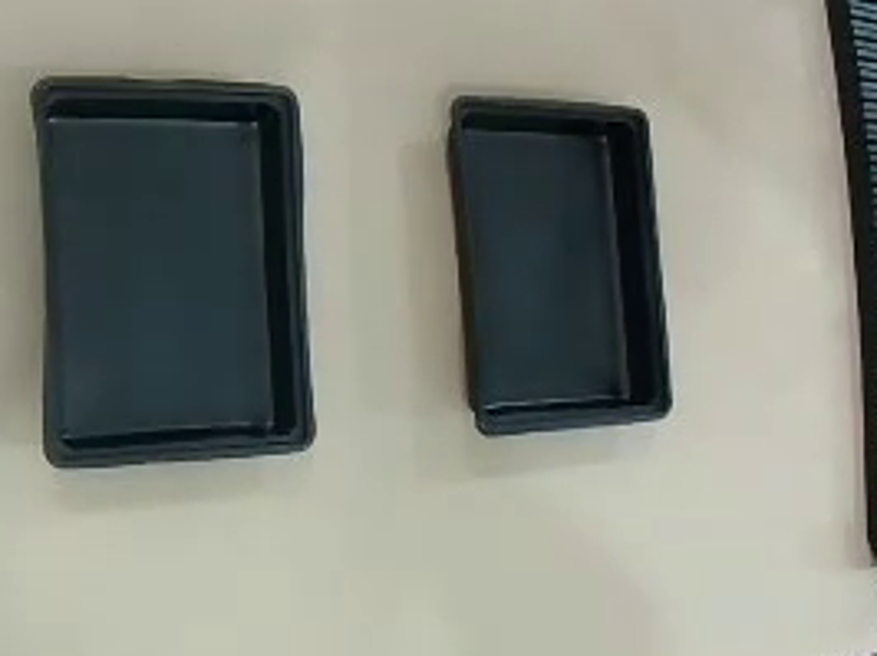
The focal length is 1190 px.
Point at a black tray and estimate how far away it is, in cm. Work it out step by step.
Position in the image: (169, 176)
Edges: (49, 274), (302, 266)
Span in pixels = sqrt((302 - 49)^2 + (274 - 266)^2) = 253 px
Actual span ≈ 13.0 cm
Distance from the camera = focal length * actual span / span in pixels = 1190 * 13.0 / 253 = 61.1 cm
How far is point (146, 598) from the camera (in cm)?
61.2
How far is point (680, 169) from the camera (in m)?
0.720
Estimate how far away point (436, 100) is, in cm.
65.4
